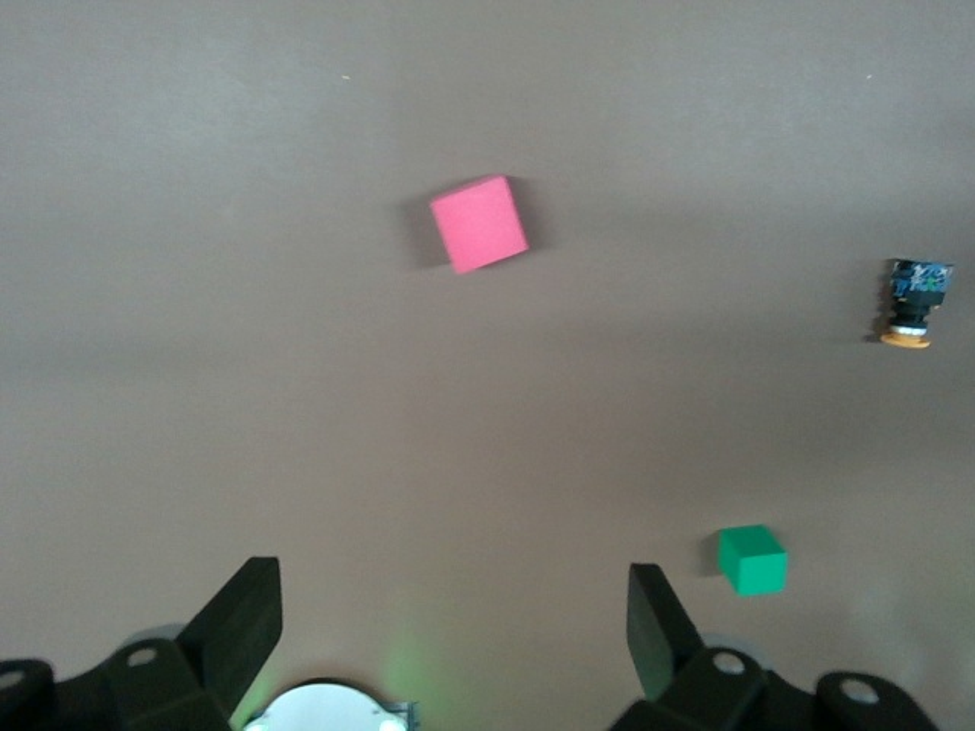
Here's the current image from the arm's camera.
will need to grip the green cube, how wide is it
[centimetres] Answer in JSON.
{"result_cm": 7}
